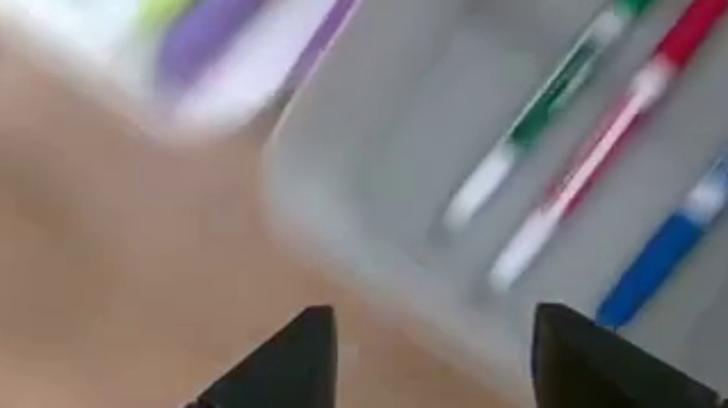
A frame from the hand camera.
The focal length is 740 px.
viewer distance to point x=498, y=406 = 24.9 centimetres
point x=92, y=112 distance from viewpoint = 29.1 centimetres
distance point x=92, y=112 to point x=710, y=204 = 22.9 centimetres
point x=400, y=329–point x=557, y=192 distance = 7.2 centimetres
